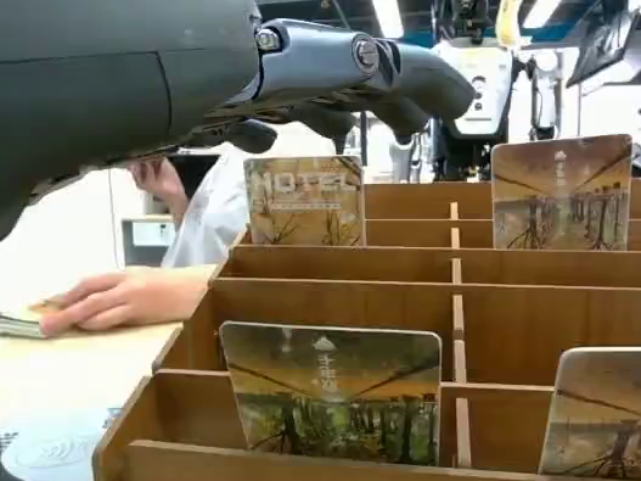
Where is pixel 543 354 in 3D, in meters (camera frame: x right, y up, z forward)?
(0.080, -0.041, 0.183)

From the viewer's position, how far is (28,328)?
0.489 metres

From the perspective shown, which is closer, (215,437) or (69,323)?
(215,437)

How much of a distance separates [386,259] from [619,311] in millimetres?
87

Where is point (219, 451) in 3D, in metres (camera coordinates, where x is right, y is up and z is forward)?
(-0.027, -0.056, 0.138)

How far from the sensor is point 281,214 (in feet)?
0.765

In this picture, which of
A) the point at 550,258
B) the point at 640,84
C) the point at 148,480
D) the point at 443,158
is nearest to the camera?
the point at 148,480

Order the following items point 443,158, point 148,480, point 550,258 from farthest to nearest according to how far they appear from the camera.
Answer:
point 443,158
point 550,258
point 148,480

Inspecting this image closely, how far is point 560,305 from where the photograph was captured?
0.179 metres

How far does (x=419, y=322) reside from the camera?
19.0 cm

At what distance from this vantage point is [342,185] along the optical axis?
22.2cm

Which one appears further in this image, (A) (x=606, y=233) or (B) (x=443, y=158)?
(B) (x=443, y=158)

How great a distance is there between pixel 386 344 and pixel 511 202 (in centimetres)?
11.7

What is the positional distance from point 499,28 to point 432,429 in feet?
6.400

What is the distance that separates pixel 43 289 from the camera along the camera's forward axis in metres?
0.556

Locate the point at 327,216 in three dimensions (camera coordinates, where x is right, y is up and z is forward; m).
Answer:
(0.003, 0.010, 0.228)

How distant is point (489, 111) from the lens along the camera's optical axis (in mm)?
1800

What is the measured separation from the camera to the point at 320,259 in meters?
0.220

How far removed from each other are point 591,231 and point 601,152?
3.2 centimetres

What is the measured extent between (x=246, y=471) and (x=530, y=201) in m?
0.148

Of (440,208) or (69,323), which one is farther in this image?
(69,323)

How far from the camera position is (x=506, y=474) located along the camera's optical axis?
121mm

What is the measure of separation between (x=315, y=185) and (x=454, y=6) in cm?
194.9
